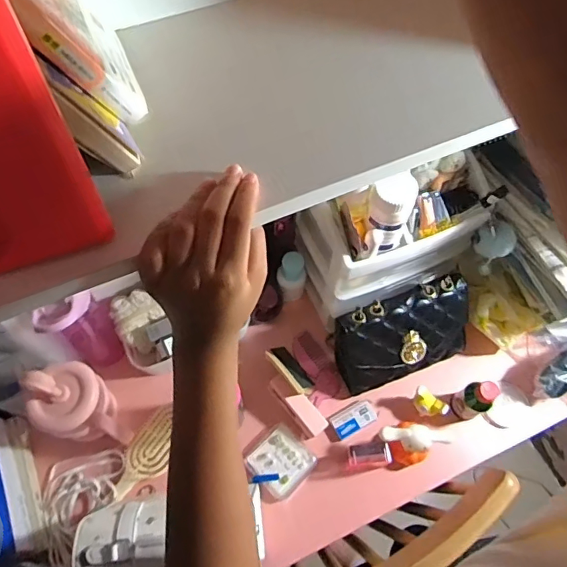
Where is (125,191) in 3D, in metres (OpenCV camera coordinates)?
(-0.114, -0.066, 0.345)

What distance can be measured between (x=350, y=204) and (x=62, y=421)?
0.465 meters

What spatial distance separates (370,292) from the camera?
2.333ft

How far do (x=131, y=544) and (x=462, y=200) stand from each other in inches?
23.76

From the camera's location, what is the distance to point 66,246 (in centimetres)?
29.4

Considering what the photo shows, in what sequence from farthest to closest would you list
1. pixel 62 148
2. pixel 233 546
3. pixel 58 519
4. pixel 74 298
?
pixel 58 519
pixel 74 298
pixel 233 546
pixel 62 148

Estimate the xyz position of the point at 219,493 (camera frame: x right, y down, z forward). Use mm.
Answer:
(-46, 152, 346)

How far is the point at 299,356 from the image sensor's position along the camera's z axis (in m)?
0.795

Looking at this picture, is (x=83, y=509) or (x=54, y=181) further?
(x=83, y=509)

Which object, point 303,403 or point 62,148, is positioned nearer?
point 62,148

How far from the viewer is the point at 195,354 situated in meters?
0.356

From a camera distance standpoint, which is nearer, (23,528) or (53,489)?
(23,528)

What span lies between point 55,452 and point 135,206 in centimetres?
54.4

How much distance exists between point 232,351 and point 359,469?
437mm

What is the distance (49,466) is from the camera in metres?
0.713

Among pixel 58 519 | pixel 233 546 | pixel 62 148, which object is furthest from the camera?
pixel 58 519

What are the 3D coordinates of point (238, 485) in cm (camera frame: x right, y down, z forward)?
(-3.4, 15.0, 35.4)

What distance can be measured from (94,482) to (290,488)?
0.919ft

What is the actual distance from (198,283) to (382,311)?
432 millimetres

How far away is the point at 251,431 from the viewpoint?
732mm

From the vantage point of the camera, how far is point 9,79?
0.703 feet

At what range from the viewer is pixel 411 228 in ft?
2.104

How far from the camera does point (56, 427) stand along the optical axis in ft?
2.039
